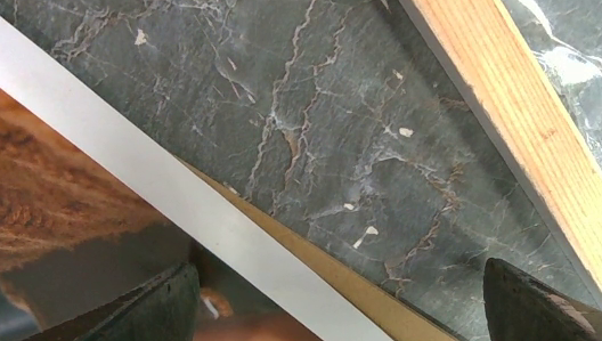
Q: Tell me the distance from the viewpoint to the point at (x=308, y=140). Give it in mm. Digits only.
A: 143
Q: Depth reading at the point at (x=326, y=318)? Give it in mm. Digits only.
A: 154
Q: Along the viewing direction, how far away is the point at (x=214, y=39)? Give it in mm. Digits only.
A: 138
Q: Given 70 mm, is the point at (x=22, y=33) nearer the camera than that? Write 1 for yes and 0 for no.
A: 0
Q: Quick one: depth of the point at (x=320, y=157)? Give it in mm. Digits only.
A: 143
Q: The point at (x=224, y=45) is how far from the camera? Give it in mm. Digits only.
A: 138
